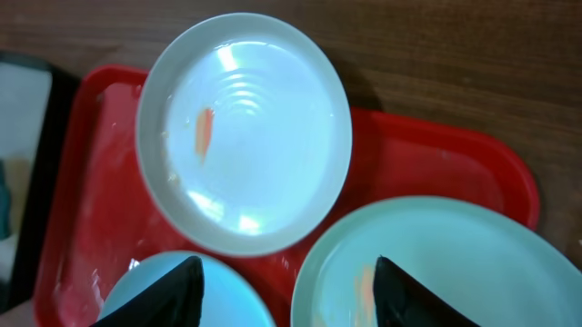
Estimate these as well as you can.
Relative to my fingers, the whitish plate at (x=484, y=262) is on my right.
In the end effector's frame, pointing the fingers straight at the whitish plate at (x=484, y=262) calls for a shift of 129 millimeters to the right and 70 millimeters down.
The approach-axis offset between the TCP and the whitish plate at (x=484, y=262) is 77 millimeters.
